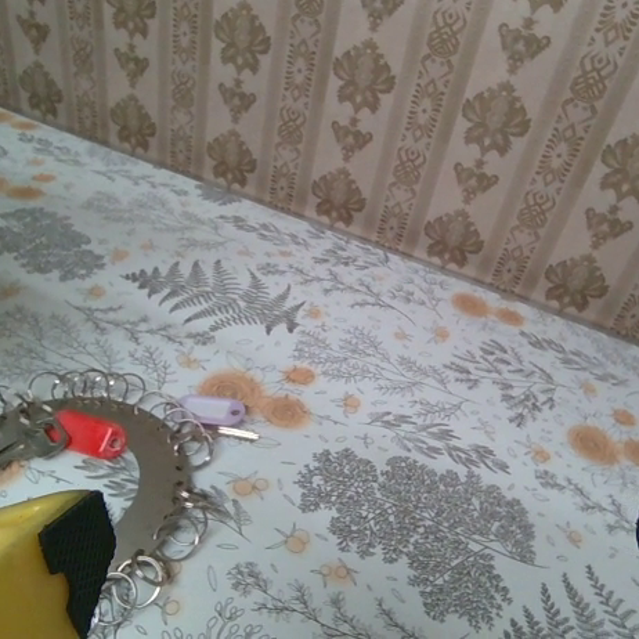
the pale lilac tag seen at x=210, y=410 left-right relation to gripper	left
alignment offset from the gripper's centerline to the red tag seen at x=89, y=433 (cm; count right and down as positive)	(-17.0, 13.6)
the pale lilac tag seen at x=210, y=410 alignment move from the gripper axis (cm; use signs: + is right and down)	(-10.5, 14.3)
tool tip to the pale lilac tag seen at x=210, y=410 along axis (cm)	22.8
